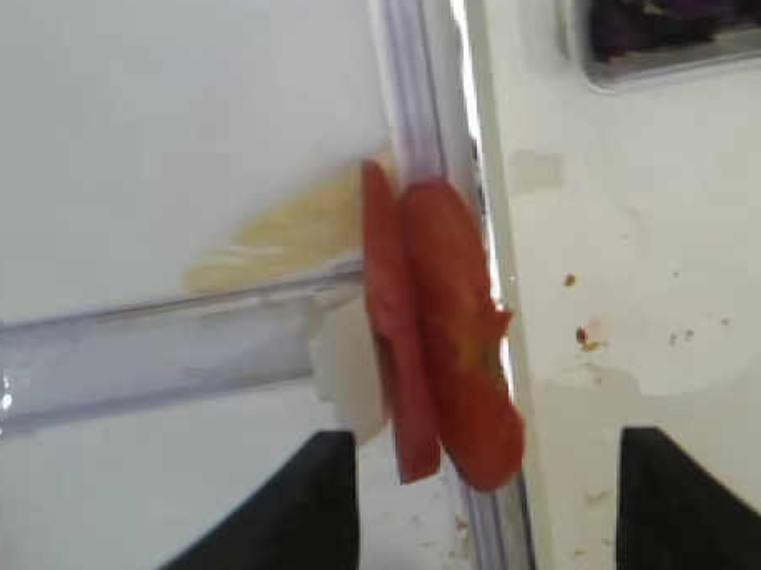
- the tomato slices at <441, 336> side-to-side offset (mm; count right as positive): -12
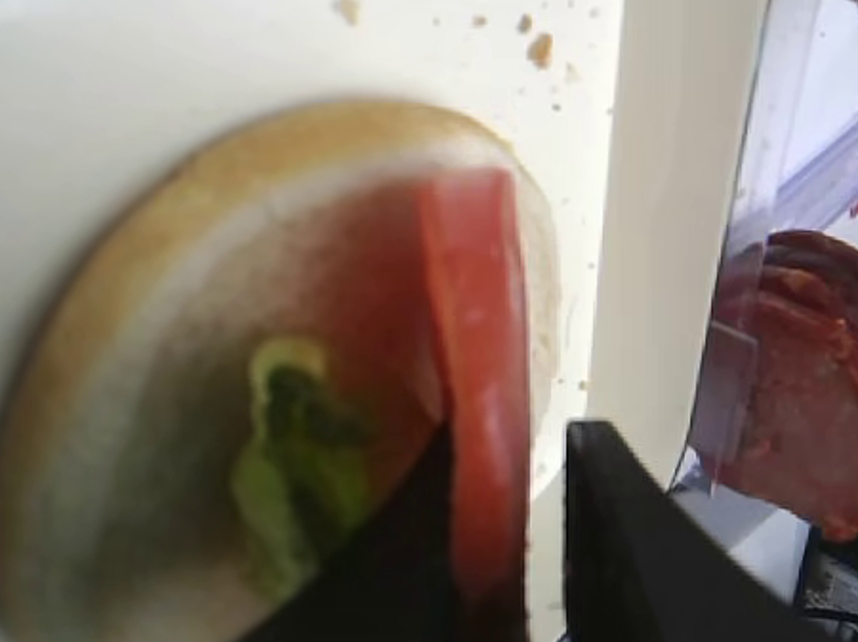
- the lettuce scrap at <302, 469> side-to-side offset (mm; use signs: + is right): -29
